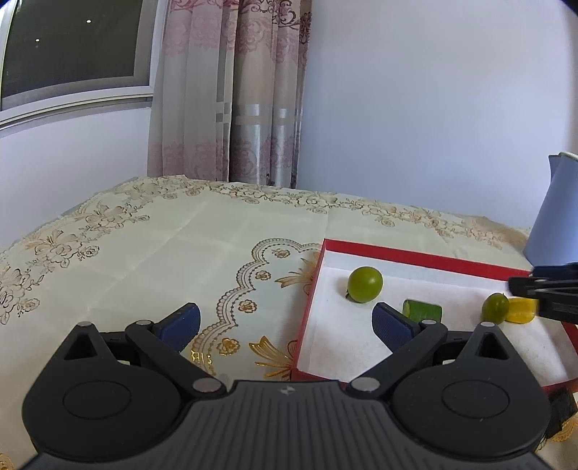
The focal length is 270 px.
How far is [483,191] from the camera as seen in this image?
858 millimetres

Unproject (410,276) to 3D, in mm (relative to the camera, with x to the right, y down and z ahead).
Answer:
(145, 43, 295)

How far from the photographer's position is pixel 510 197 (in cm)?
79.3

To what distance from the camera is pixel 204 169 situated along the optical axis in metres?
0.76

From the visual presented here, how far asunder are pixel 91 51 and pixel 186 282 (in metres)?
0.82

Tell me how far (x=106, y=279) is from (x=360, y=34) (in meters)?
1.24

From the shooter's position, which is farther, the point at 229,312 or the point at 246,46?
the point at 246,46

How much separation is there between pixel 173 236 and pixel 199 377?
31.8 cm

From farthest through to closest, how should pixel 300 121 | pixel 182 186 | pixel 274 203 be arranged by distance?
pixel 300 121 > pixel 182 186 > pixel 274 203

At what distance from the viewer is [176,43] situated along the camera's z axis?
0.59 m

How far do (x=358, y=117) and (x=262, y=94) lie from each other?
478 mm

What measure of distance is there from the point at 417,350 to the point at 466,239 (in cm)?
44.9

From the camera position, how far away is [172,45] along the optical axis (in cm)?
59.3

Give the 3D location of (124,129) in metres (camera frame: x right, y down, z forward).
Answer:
(-0.526, -0.358, 0.709)

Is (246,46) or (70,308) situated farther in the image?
(246,46)

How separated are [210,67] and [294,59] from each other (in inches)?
16.57

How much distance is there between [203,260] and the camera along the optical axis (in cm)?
30.7

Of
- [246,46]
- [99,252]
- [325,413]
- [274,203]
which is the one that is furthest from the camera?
[246,46]

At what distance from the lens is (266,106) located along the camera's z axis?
803 millimetres

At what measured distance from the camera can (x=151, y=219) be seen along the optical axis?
1.275ft

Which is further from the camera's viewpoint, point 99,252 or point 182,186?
point 182,186

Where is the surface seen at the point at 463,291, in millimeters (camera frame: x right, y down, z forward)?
(214, 62, 274)

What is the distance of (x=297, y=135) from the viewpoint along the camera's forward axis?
1212mm
